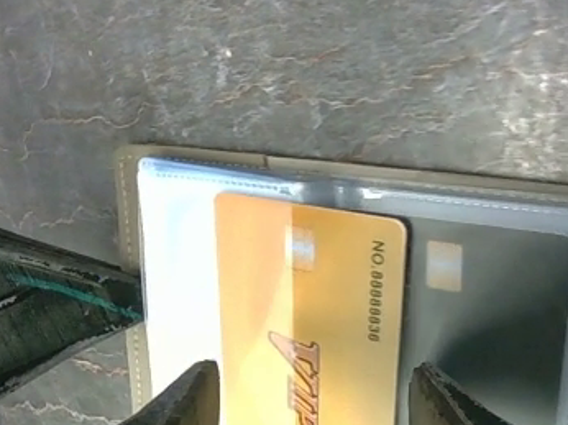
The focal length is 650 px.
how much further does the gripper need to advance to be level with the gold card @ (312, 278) Roughly 2.7 cm.
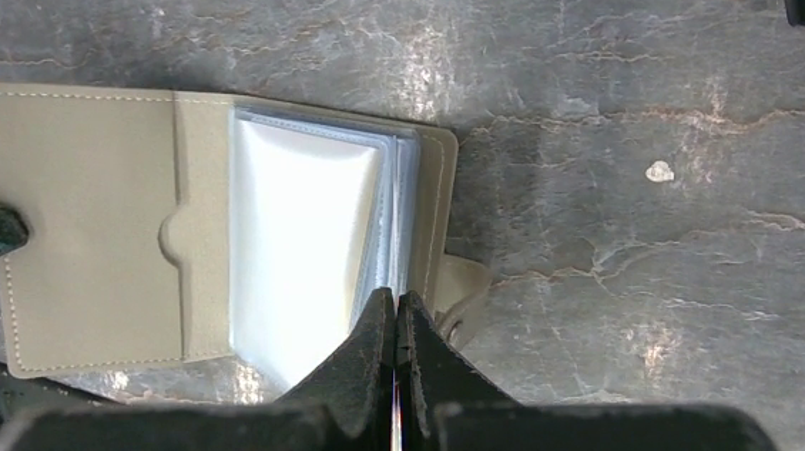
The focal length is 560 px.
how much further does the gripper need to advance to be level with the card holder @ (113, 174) Roughly 5.7 cm.
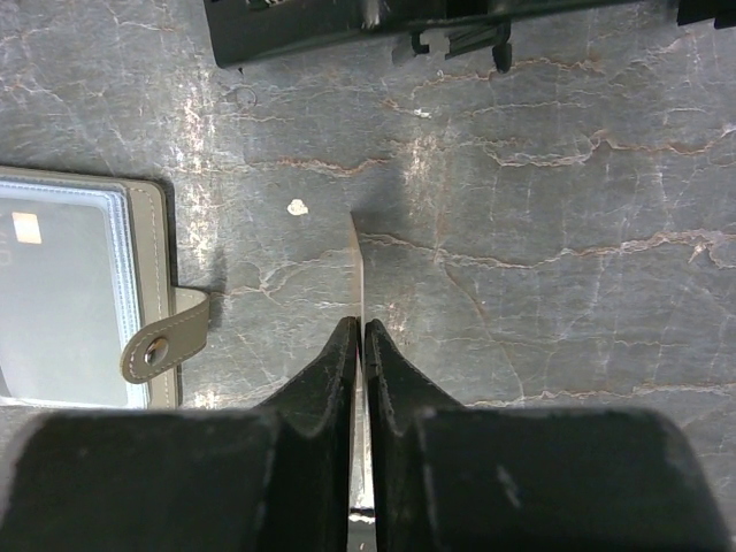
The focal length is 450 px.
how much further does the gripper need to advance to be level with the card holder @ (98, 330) Roughly 1.6 cm.
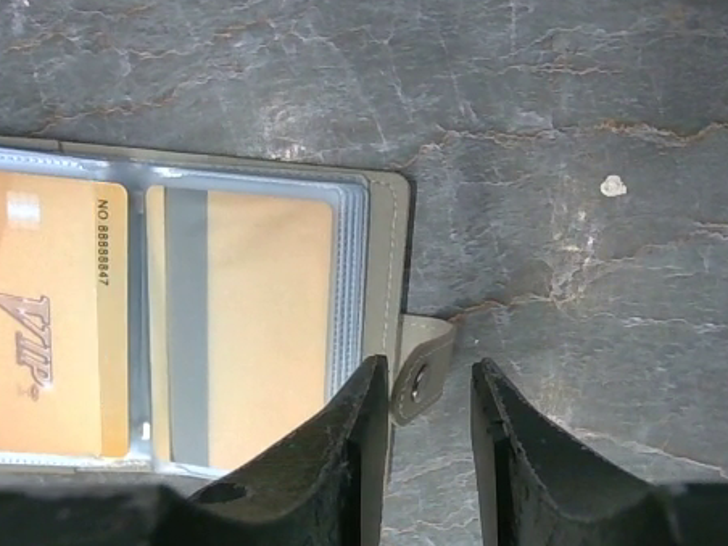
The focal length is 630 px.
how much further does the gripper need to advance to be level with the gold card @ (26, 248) Roughly 4.6 cm.
